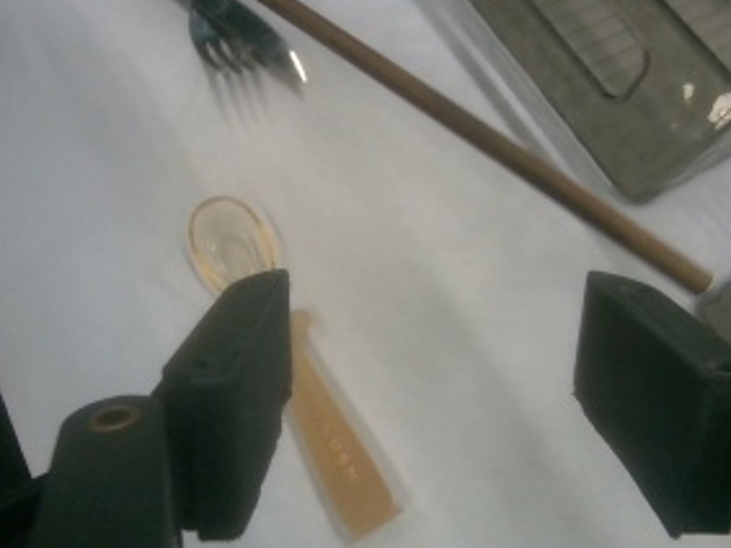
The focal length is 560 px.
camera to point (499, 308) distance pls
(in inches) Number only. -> 8.6
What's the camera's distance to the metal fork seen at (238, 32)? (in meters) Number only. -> 0.255
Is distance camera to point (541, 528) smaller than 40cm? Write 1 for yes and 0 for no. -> 1
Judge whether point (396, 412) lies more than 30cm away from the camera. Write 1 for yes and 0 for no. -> 0
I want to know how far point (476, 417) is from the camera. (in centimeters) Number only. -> 20.4
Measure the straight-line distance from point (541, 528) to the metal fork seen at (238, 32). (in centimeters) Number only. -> 23.8
